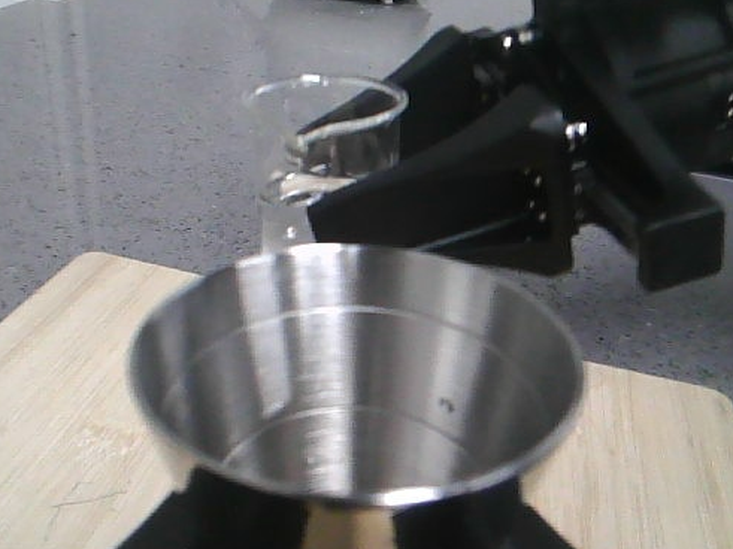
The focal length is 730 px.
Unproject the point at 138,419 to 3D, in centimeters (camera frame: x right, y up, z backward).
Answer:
(-7.6, -4.8, -24.3)

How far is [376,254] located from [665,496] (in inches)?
7.52

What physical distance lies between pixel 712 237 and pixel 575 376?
117 mm

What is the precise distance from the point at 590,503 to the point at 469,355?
16.6 centimetres

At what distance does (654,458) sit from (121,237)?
0.267 meters

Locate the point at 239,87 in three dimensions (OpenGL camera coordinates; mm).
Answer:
(-104, 154, -603)

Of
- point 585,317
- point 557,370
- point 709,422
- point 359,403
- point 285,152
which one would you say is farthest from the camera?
point 585,317

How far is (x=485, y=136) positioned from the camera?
0.197 metres

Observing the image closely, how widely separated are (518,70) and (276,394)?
0.171m

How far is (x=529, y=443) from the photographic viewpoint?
0.280 feet

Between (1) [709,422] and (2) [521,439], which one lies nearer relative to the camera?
(2) [521,439]

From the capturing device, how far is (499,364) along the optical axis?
92 millimetres

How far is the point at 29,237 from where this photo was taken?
364 millimetres

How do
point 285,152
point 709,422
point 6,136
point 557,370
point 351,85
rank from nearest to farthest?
point 557,370 < point 285,152 < point 351,85 < point 709,422 < point 6,136

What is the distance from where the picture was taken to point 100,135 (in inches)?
19.10

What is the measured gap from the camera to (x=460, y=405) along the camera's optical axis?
0.098 m

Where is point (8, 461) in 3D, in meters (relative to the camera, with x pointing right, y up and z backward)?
(-0.108, -0.057, -0.222)

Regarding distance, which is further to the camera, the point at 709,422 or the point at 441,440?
the point at 709,422

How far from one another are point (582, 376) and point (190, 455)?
0.131 feet

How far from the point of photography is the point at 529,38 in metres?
0.238

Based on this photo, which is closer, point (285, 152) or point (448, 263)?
point (448, 263)

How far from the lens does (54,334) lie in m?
0.276

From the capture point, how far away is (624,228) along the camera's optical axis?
0.605 feet
